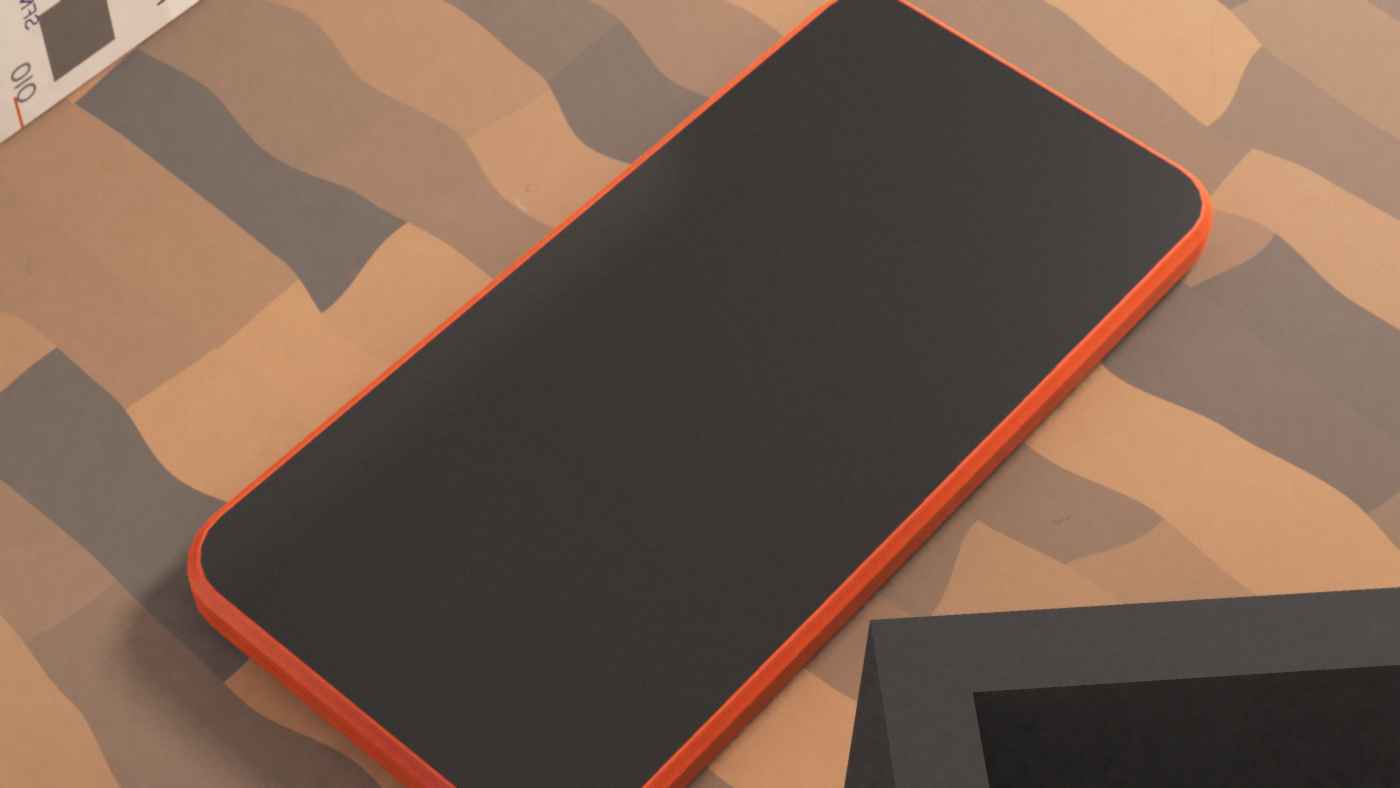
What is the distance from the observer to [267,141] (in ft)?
1.300

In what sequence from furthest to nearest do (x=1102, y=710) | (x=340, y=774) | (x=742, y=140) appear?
(x=742, y=140), (x=340, y=774), (x=1102, y=710)

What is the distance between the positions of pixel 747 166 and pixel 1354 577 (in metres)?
0.109

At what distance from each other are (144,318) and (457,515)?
64 mm

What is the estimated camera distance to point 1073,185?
1.262 feet

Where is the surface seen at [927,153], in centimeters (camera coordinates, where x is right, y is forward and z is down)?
(3.5, 38.8, -3.7)

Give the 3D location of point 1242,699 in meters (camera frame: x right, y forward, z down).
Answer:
(0.056, 0.260, 0.032)

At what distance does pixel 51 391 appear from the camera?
0.366m

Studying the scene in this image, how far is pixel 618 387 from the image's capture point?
1.178ft

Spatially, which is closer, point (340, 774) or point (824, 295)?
point (340, 774)

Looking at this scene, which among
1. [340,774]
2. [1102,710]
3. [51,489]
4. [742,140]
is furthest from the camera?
[742,140]

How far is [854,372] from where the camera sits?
36.2cm

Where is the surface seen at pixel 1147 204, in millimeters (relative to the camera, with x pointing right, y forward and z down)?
(68, 383, -29)

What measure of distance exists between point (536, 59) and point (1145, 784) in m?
0.182

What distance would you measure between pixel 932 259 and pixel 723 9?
68 mm

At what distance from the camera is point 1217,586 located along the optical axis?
35.2 centimetres

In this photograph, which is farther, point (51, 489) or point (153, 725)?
point (51, 489)

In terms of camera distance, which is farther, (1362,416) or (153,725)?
(1362,416)

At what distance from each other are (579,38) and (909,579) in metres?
0.115

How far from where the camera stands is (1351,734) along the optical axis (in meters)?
0.268

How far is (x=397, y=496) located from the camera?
0.347 m

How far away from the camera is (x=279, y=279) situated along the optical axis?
14.95 inches
